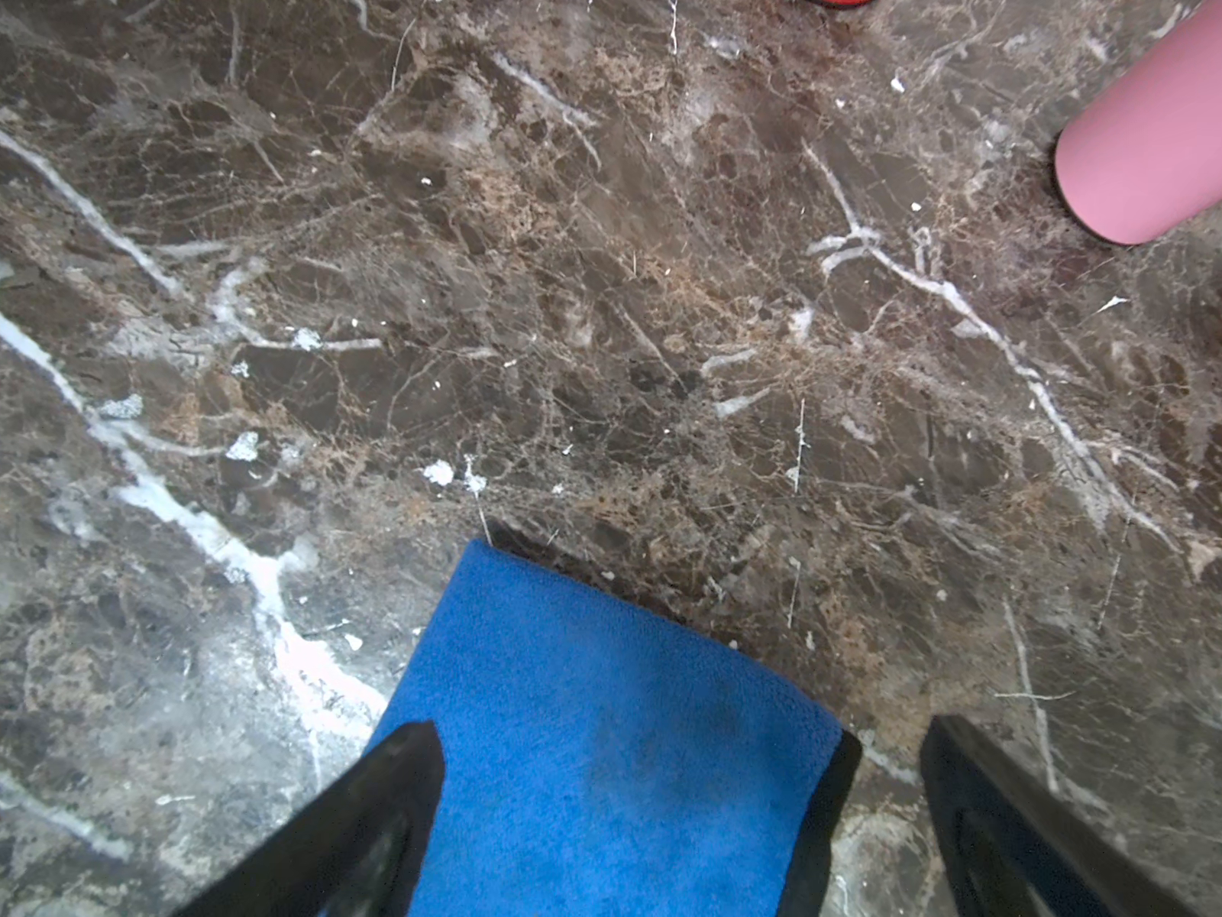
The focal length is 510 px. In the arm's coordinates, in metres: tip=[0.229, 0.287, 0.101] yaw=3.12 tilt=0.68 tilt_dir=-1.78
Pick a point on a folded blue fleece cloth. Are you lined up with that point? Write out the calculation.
Folded blue fleece cloth: pixel (609, 739)
Spot straight below the gripper: (651, 671)
Error right in the picture ≈ -0.014 m
Error up in the picture ≈ -0.018 m
Picture right, in the arm's axes = (cos(yaw), sin(yaw)) = (cos(3.12), sin(3.12)) = (-1.000, 0.022)
Picture up, in the arm's axes = (-sin(yaw), cos(yaw)) = (-0.022, -1.000)
Move = error right · picture right + error up · picture up = -0.014 · (-1.000, 0.022) + (-0.018) · (-0.022, -1.000) = (0.014, 0.018) m
Goal = tip + move = (0.229, 0.287) + (0.014, 0.018) = (0.243, 0.305) m
Length of the move = √(0.014² + 0.018²) = 0.023 m
Lined up (within 0.02 m)? 0.023 ≥ 0.02, so no
